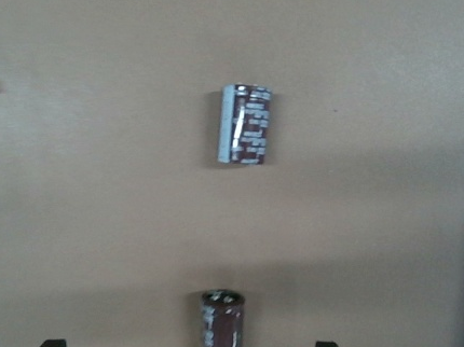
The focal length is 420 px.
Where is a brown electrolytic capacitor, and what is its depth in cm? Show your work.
Pixel: (221, 304)
Edges: (203, 341), (241, 341)
Span in pixels = 241 - 203 = 38 px
Real span ≈ 2.4 cm
Distance = focal length · real span / span in pixels = 420 · 2.4 / 38 = 26.5 cm
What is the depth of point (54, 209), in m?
0.281
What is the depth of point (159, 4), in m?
0.262
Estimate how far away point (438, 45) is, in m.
0.268
